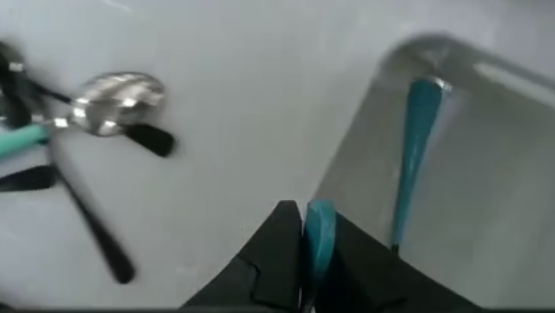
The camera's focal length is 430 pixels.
The point at (44, 212) — depth?
(1) 30cm (2) 56cm
=> (1) 30cm
Estimate the distance from the camera to the point at (76, 154).
(1) 13cm (2) 29cm (3) 19cm
=> (2) 29cm
Find the depth of the point at (88, 232).
(1) 11cm (2) 18cm (3) 30cm (4) 50cm
=> (3) 30cm
Quick one: depth of the point at (23, 124)?
(1) 17cm (2) 28cm (3) 10cm
=> (2) 28cm
Range to the point at (127, 199)?
(1) 42cm (2) 62cm (3) 90cm (4) 29cm
=> (4) 29cm
